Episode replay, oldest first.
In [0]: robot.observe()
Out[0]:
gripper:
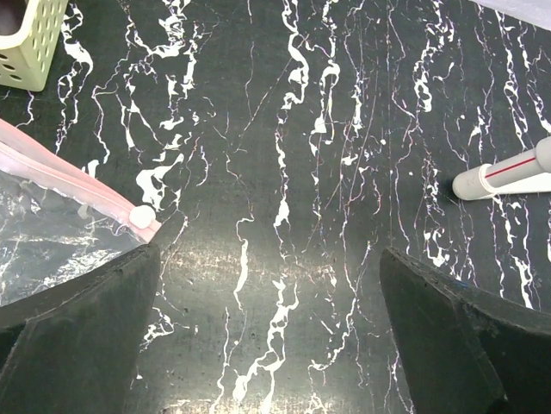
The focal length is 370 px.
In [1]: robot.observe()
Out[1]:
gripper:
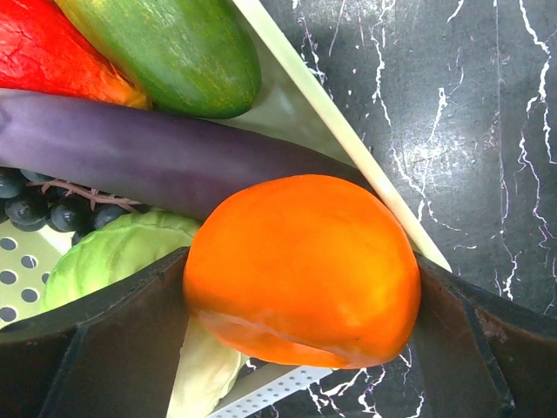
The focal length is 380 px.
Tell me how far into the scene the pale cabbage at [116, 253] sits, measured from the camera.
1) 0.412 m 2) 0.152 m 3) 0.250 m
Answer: 2) 0.152 m
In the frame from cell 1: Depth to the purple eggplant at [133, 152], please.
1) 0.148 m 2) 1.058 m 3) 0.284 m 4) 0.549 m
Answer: 1) 0.148 m
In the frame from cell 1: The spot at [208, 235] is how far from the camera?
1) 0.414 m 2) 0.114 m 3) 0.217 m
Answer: 2) 0.114 m
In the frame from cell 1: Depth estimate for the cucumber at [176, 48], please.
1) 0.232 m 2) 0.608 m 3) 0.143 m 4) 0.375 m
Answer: 3) 0.143 m
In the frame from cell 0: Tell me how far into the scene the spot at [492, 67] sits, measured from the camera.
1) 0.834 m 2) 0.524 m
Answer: 2) 0.524 m
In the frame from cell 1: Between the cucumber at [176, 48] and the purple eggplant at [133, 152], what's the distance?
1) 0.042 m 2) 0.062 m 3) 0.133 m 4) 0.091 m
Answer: 1) 0.042 m
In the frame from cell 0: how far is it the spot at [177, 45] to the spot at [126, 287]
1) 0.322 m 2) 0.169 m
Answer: 1) 0.322 m
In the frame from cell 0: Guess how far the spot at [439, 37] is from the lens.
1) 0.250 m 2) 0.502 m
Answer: 2) 0.502 m
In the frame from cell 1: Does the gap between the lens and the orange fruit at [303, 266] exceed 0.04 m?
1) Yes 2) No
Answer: 1) Yes
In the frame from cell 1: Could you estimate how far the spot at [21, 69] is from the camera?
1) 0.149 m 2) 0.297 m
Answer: 1) 0.149 m
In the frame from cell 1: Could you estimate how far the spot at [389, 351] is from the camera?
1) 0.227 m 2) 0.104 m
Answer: 2) 0.104 m
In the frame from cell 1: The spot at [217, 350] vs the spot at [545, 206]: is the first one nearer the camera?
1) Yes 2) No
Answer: 1) Yes
